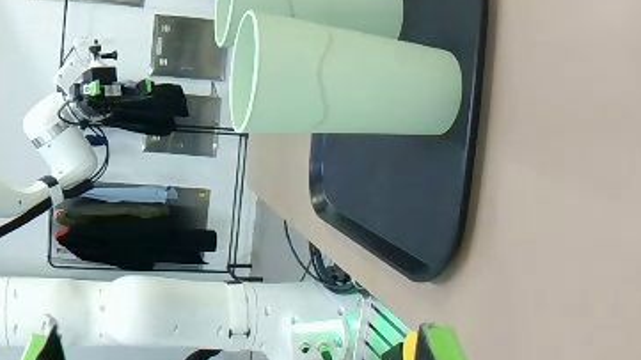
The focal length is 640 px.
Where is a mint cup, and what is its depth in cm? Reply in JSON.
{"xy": [304, 77], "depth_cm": 41.6}
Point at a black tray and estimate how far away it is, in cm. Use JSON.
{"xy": [387, 190], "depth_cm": 56.6}
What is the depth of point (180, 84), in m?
4.306
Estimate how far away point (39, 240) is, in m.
4.246
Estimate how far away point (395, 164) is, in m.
0.559
